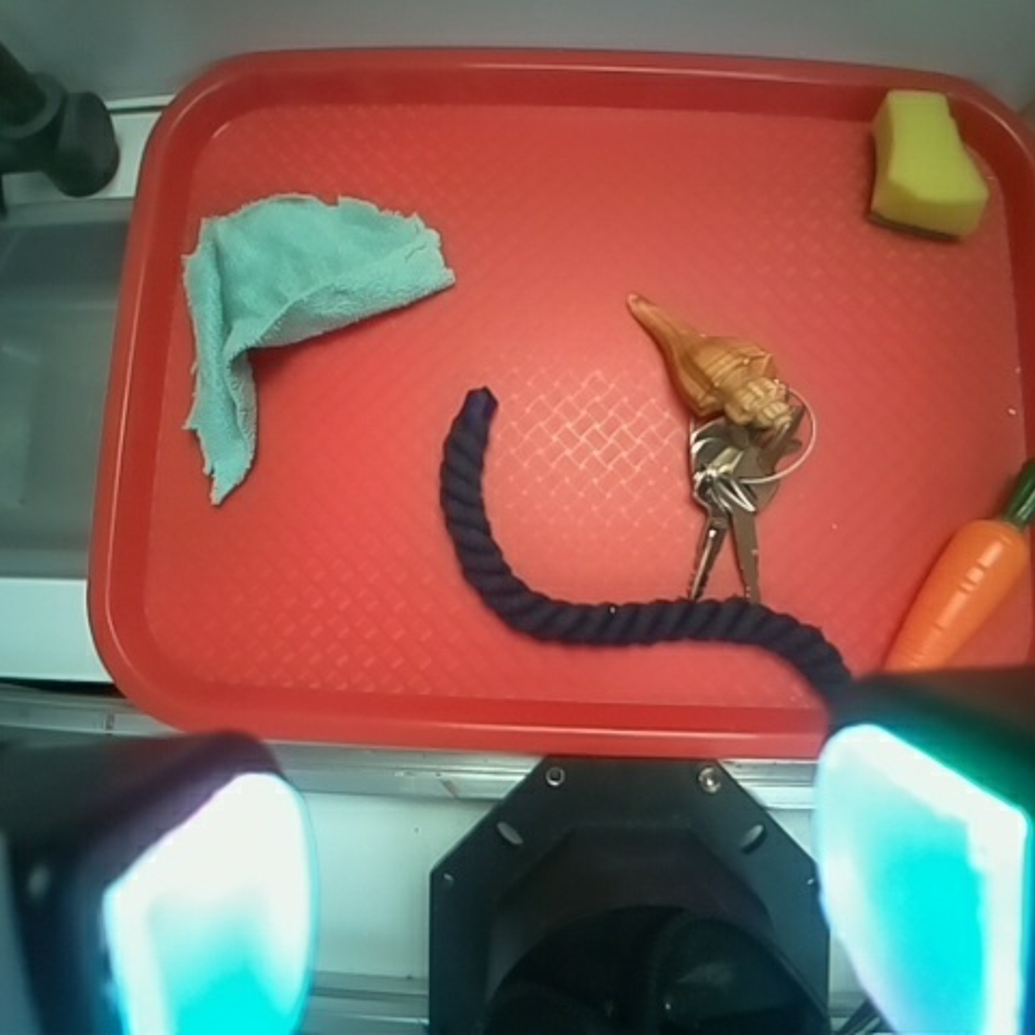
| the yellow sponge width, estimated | 42 mm |
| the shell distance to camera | 270 mm |
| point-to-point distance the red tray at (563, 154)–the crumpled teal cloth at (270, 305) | 144 mm |
